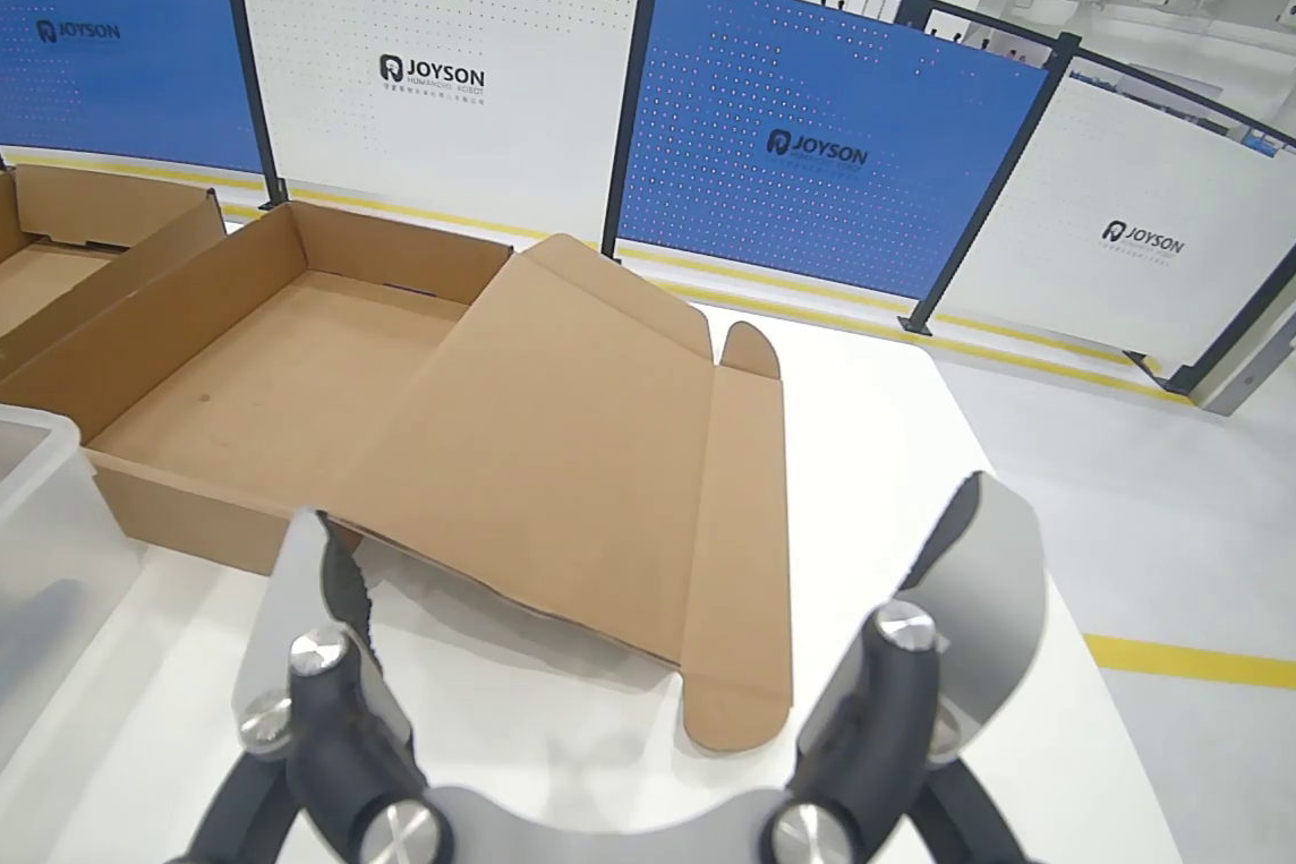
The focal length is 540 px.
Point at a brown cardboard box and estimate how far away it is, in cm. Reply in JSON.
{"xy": [535, 418], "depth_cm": 35.1}
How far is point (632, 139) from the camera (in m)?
2.10
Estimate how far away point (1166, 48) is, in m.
2.18
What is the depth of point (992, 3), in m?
2.34
